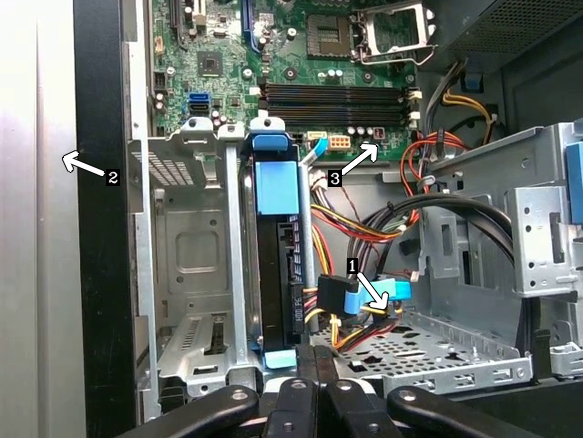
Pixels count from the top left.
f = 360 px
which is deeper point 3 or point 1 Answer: point 3
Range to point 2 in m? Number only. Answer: 0.310
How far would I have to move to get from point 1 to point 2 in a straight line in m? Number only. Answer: 0.291
